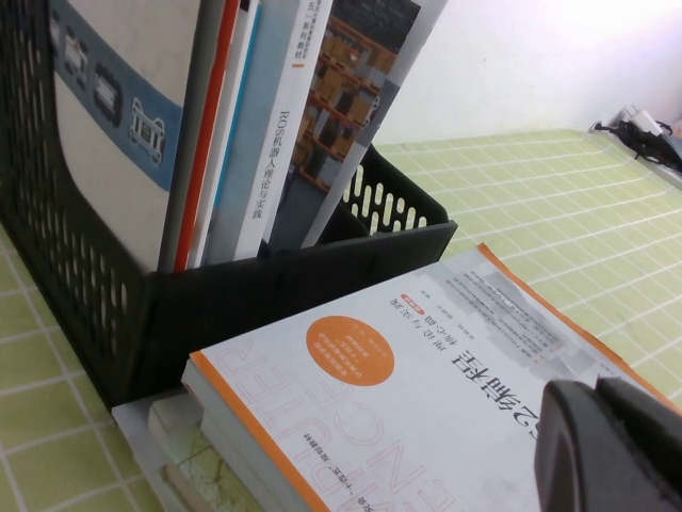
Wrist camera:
The Euclidean distance from the book at (405,395) to the surface at (11,160) measures 32 cm.
The Euclidean distance from the white plug at (644,123) to the surface at (161,172) measures 105 cm.
The Euclidean distance from the surface at (100,305) to the surface at (484,67) measures 61 cm.
The Euclidean distance from the surface at (6,175) to the surface at (157,387) measures 21 cm.
